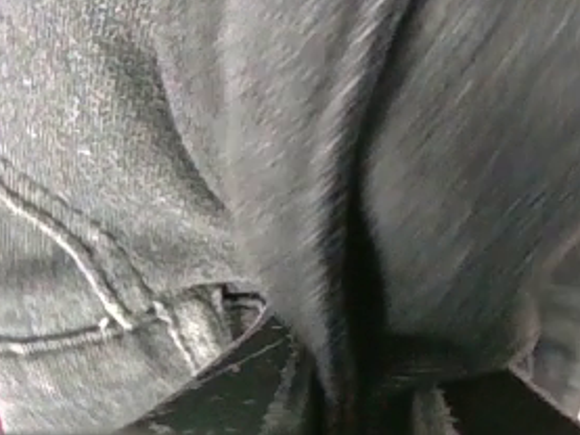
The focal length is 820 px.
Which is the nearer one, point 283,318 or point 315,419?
point 315,419

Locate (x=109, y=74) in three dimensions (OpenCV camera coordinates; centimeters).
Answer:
(-3.1, -2.5, 14.7)

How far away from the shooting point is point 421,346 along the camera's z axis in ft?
0.324

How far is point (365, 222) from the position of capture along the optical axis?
0.101 metres

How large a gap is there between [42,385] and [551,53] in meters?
0.130

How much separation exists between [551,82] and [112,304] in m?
0.100

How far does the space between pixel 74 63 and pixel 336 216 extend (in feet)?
0.239

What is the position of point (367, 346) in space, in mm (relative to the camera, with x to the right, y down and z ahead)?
(10, 16, 105)

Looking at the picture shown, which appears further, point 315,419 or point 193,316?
point 193,316

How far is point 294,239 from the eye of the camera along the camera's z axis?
4.09 inches

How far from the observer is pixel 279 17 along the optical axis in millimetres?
100

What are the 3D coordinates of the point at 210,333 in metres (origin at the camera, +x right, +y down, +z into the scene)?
(-0.014, 0.021, 0.157)

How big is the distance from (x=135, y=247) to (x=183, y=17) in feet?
0.175

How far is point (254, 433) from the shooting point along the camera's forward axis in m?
0.077

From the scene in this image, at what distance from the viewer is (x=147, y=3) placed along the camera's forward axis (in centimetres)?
14.1

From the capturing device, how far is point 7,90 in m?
0.165

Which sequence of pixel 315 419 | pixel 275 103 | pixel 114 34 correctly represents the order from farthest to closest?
pixel 114 34
pixel 275 103
pixel 315 419

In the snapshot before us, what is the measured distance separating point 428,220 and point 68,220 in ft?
0.293

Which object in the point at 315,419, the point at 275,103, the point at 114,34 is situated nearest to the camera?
the point at 315,419

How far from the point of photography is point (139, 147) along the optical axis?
0.488ft

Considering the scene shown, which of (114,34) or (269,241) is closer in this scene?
(269,241)

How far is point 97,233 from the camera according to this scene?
0.531 feet

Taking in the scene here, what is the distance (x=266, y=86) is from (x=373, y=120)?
1.5 centimetres
